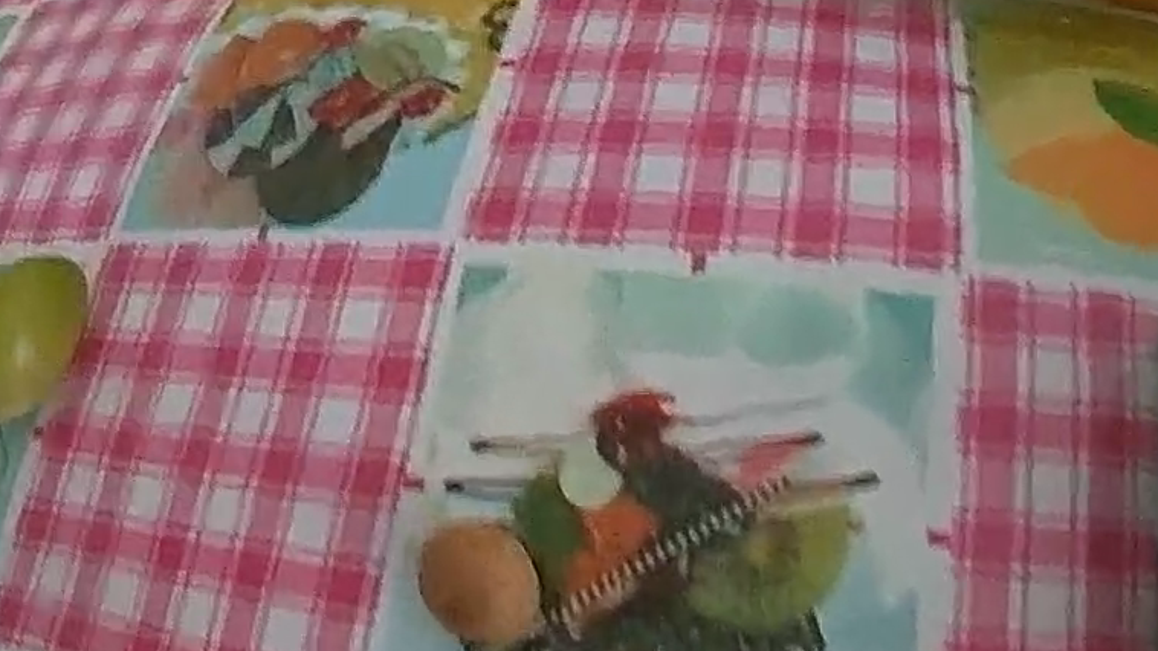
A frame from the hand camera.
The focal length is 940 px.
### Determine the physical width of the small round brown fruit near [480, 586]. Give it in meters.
0.025

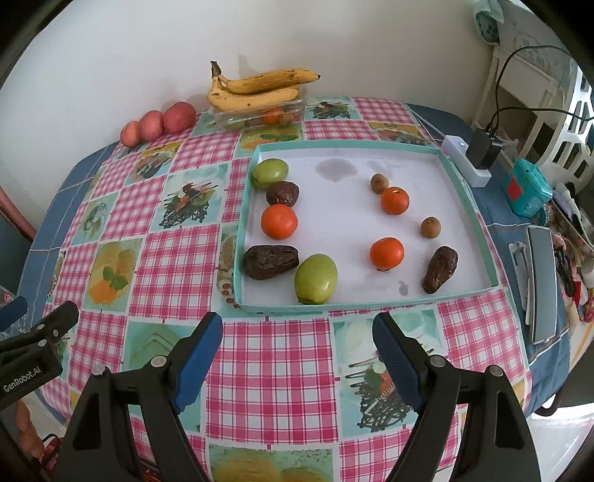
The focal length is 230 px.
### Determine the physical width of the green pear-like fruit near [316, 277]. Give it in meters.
0.038

